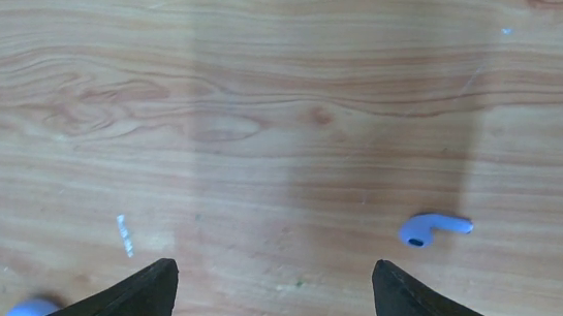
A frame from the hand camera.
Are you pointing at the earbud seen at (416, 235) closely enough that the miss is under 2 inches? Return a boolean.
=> False
